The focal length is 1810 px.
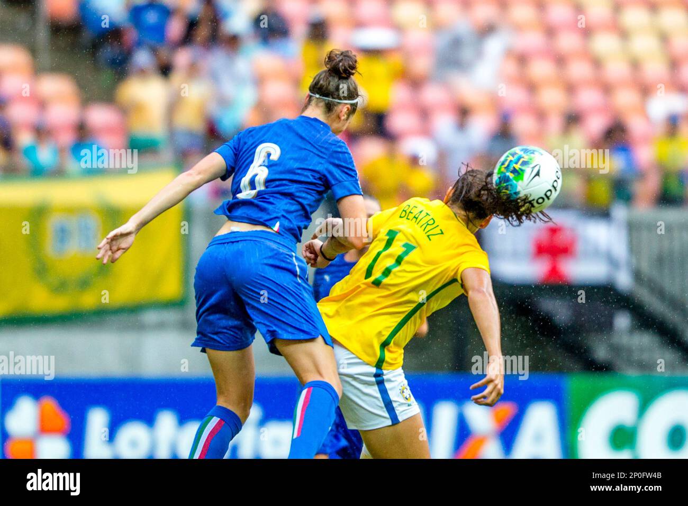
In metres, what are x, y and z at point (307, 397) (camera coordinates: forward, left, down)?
(6.46, 0.13, 0.52)

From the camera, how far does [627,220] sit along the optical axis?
537 inches

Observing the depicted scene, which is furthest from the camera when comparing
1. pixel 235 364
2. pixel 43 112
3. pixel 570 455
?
pixel 43 112

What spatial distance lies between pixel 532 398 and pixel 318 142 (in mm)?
5079

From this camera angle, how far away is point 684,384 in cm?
1203

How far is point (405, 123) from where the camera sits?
639 inches

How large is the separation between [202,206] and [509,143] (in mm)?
3968

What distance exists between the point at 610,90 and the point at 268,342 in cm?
1163

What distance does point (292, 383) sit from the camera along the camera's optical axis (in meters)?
11.5

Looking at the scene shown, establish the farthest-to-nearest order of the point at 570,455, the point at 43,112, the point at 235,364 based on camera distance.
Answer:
the point at 43,112
the point at 570,455
the point at 235,364

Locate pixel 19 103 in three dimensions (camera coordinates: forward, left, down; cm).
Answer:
(1484, 267, -123)

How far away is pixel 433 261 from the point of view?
23.3 feet

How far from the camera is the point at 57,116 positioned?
14773mm

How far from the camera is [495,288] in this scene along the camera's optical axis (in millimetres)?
13500

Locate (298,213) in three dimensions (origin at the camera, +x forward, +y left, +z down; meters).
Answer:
(6.95, 0.17, -0.15)

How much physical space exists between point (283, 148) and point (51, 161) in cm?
741

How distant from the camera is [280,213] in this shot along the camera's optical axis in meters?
6.82

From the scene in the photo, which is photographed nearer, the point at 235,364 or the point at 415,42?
the point at 235,364

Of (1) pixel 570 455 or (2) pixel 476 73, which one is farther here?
(2) pixel 476 73

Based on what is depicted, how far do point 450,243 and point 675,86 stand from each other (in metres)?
11.3

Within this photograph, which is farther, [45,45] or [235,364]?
[45,45]

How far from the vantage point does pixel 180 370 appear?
12.7 meters

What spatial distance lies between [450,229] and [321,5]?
10.2 metres
